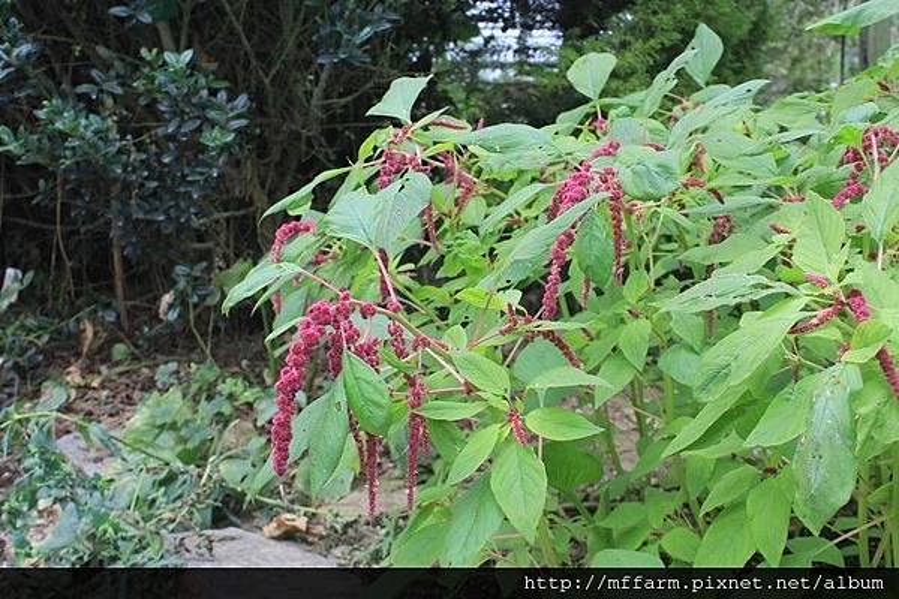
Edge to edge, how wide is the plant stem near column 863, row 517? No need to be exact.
1 centimeter, roughly.
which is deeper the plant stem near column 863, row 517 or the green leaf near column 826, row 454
The plant stem is farther.
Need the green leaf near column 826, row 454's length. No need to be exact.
Estimated 16 centimeters.
